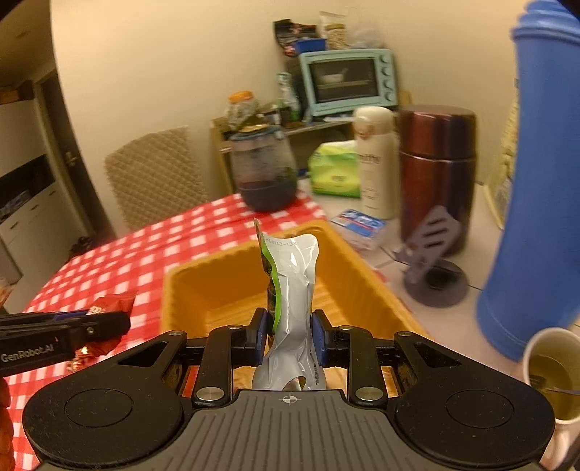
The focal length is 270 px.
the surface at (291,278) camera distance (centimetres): 14.4
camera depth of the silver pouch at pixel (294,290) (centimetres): 14.1
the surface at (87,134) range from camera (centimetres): 103.5
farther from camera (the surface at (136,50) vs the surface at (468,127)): surface at (136,50)
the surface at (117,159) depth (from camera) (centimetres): 97.6
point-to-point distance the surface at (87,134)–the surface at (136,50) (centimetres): 50.1
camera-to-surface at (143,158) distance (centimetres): 101.9
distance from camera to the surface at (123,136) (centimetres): 111.0
